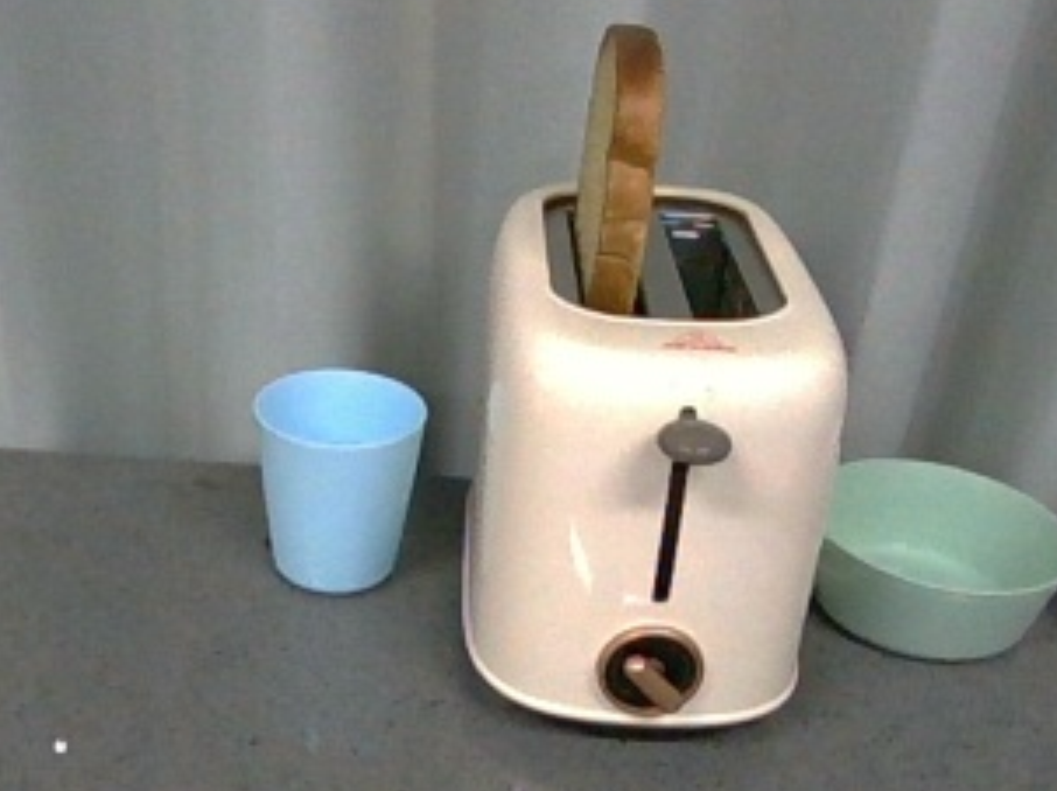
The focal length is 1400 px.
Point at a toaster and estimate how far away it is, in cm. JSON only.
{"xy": [659, 446], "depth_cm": 45.7}
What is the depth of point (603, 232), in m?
0.53
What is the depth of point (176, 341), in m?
0.74
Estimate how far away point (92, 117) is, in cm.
67.8
